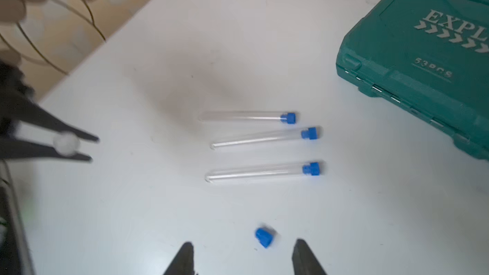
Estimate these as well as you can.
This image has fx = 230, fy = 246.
left or right of the jaws: the test tube near (309,132) Right.
Would you say the blue stopper near (312,168) is less than 320 millimetres from the gripper's fingertips? (yes/no) Yes.
How far ahead, along the approach direction, is the test tube near (309,132) from the gripper fingers? A rough figure will do. 236 millimetres.
